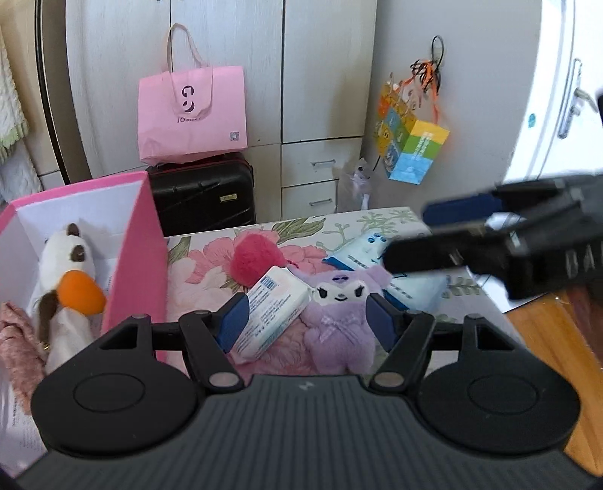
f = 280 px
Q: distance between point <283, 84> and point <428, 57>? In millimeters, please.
470mm

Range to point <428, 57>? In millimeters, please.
636mm

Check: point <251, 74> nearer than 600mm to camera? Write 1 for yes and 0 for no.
0

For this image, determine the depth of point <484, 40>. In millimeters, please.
433mm

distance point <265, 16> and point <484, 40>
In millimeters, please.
624mm

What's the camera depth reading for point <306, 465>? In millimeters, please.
36mm

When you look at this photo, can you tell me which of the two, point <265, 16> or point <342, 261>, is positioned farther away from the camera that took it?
point <265, 16>

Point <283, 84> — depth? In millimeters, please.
837mm

